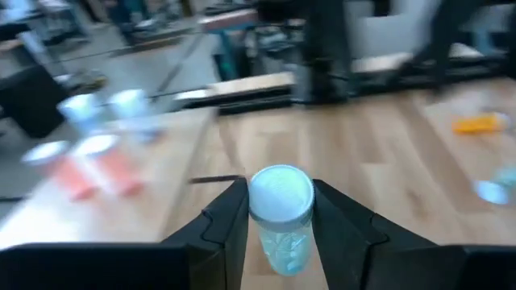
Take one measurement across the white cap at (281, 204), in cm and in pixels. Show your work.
True span ~ 2.5 cm
Edges: (281, 165), (281, 231)
Span in the image = 231 - 165 = 66 px
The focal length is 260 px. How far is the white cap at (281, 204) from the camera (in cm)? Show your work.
Depth = focal length * true span / span in the image = 260 * 2.5 / 66 = 9.8 cm
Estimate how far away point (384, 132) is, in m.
0.46
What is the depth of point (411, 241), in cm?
6.0
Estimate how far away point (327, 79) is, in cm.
55.4
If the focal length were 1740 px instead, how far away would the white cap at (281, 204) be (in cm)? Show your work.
Depth = focal length * true span / span in the image = 1740 * 2.5 / 66 = 65.9 cm
